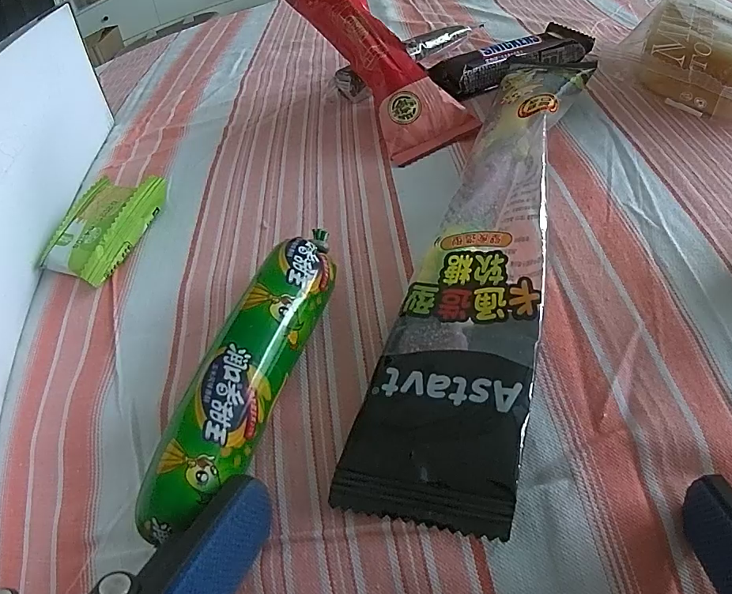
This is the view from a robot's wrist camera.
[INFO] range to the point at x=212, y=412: 4.3 inches
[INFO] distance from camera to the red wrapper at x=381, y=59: 7.7 inches
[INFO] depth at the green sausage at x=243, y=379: 4.6 inches
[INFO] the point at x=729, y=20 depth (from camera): 7.1 inches
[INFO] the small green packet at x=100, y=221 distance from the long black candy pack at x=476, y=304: 6.8 inches
